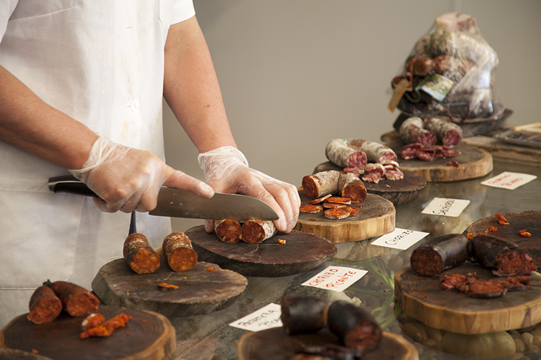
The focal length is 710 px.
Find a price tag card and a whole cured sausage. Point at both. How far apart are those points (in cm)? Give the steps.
Price tag card: at (335, 278), depth ≈ 93.3 cm
Whole cured sausage: at (440, 254), depth ≈ 87.5 cm
Offset in the image plane ≈ 13.0 cm
Depth offset = 93.3 − 87.5 = 5.8 cm
Straight-line distance = √(offset in the image plane² + depth offset²) = √(13.0² + 5.8²) = 14.2 cm
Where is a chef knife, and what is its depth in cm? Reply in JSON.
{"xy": [184, 202], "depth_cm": 102.1}
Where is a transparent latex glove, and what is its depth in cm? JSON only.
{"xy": [131, 177], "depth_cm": 97.6}
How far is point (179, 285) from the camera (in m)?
0.861
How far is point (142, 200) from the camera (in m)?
1.005
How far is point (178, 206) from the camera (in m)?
1.027
